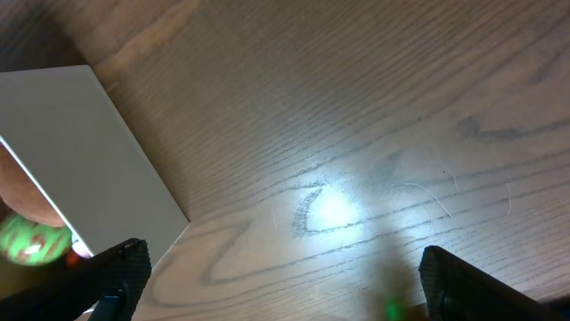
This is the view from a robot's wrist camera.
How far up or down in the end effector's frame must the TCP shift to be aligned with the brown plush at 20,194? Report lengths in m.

Down 0.044 m

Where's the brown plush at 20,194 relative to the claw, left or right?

Left

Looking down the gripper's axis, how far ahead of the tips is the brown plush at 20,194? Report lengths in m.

Roughly 0.113 m

